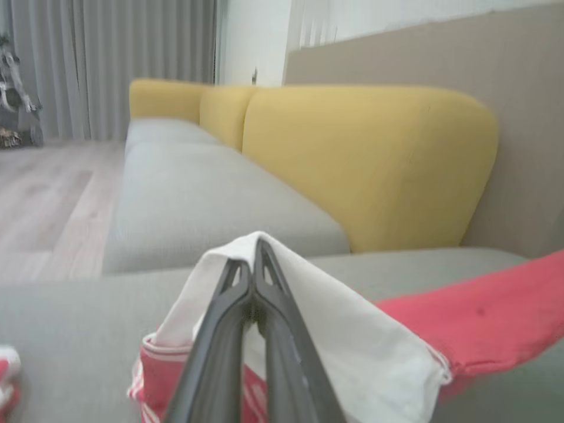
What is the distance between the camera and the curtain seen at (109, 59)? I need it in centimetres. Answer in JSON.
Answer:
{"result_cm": 289}
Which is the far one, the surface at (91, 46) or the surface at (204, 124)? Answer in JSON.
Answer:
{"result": "surface at (91, 46)"}
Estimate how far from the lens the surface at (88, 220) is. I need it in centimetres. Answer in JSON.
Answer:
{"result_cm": 127}
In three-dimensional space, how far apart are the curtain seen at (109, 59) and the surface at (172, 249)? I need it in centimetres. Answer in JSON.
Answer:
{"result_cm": 332}
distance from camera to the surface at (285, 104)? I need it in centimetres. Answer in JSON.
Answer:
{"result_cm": 115}
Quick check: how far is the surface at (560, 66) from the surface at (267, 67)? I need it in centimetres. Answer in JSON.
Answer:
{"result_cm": 167}
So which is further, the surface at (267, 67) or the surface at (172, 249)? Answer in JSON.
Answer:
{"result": "surface at (267, 67)"}
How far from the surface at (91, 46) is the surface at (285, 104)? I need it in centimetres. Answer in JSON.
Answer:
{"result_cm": 287}
